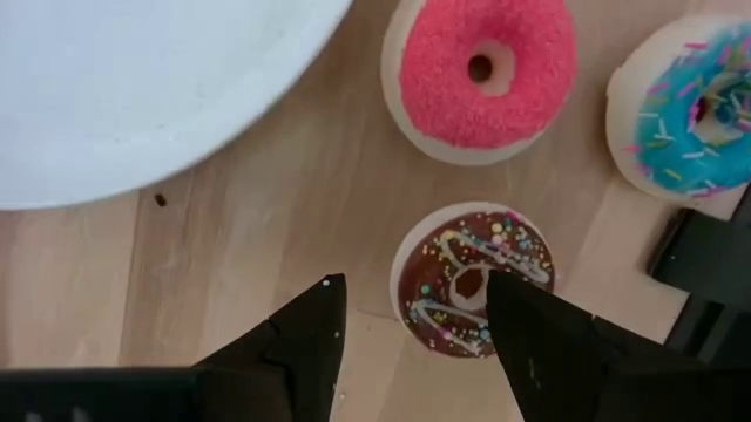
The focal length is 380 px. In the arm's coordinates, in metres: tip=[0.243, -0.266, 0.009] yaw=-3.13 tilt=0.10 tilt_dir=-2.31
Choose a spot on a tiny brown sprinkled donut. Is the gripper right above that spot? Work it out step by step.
Tiny brown sprinkled donut: at (472, 279)
Spot straight below the gripper: (413, 281)
Error right in the picture ≈ 0.016 m
Error up in the picture ≈ 0.002 m
Picture right, in the arm's axes = (cos(yaw), sin(yaw)) = (cos(-3.13), sin(-3.13)) = (-1.000, -0.012)
Picture up, in the arm's axes = (-sin(yaw), cos(yaw)) = (0.012, -1.000)
Move = error right × picture right + error up × picture up = 0.016 × (-1.000, -0.012) + 0.002 × (0.012, -1.000) = (-0.016, -0.002) m
Goal = tip + move = (0.243, -0.266) + (-0.016, -0.002) = (0.227, -0.268) m
Distance to move = √((-0.016)² + (-0.002)²) = 0.016 m
Lined up (within 0.02 m)? 0.016 < 0.02, so yes
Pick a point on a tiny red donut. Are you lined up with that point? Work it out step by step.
Tiny red donut: at (481, 70)
Spot straight below the gripper: (413, 281)
Error right in the picture ≈ 0.018 m
Error up in the picture ≈ 0.058 m
Picture right, in the arm's axes = (cos(yaw), sin(yaw)) = (cos(-3.13), sin(-3.13)) = (-1.000, -0.012)
Picture up, in the arm's axes = (-sin(yaw), cos(yaw)) = (0.012, -1.000)
Move = error right × picture right + error up × picture up = 0.018 × (-1.000, -0.012) + 0.058 × (0.012, -1.000) = (-0.017, -0.058) m
Goal = tip + move = (0.243, -0.266) + (-0.017, -0.058) = (0.226, -0.324) m
Distance to move = √((-0.017)² + (-0.058)²) = 0.060 m
Lined up (within 0.02 m)? 0.060 ≥ 0.02, so no
